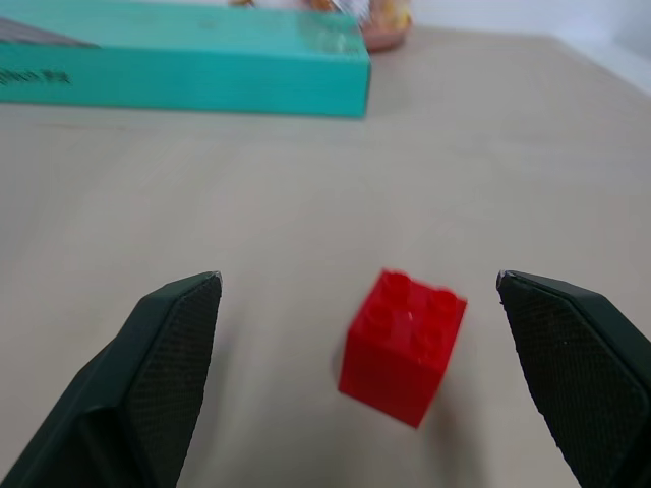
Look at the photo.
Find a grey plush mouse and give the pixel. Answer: There isn't a grey plush mouse in this view.
